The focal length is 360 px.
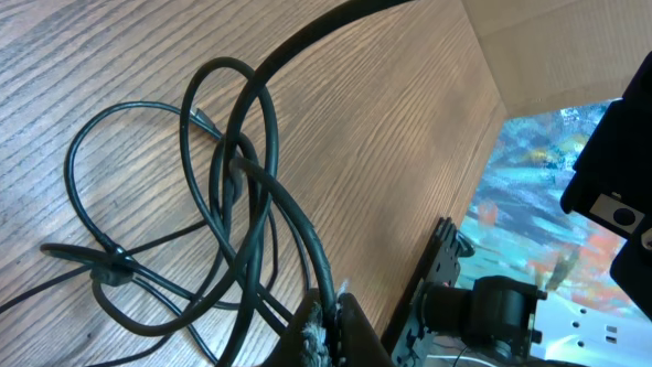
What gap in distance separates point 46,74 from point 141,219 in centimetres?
12.6

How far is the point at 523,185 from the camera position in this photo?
0.996 meters

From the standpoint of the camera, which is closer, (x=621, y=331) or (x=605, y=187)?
(x=605, y=187)

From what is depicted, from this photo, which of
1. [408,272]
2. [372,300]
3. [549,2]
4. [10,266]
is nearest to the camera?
[10,266]

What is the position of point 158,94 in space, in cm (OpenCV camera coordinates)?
(-14.5, -7.8, 31.3)

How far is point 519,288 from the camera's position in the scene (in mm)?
403

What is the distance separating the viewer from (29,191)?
0.823ft

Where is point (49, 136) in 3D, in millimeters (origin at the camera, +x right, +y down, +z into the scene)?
(-199, -34, 260)

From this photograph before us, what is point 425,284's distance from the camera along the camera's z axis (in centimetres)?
50.5

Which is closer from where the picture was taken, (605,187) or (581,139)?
(605,187)

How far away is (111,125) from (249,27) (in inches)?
6.94

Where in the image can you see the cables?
(241, 192)

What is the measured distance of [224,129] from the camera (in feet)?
1.151

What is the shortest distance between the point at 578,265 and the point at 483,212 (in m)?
0.331

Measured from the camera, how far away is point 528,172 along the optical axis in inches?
37.71

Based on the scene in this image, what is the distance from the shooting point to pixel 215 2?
1.171 ft

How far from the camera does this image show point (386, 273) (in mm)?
495

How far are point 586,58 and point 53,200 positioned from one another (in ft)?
2.869
